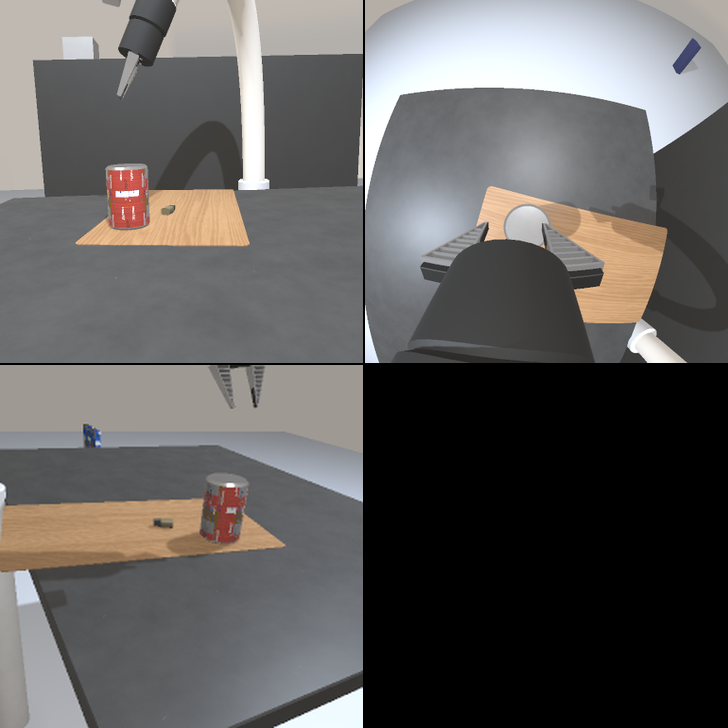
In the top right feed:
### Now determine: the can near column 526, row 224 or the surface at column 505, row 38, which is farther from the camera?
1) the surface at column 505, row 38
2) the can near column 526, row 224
1

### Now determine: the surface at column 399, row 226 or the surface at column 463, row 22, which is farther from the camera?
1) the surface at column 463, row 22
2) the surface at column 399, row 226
1

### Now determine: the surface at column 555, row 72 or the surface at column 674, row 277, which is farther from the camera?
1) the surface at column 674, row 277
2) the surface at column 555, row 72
2

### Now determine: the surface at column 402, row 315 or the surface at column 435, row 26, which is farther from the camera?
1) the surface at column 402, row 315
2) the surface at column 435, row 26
2

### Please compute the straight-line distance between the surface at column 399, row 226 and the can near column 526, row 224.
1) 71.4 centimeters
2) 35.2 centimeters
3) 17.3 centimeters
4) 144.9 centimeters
2

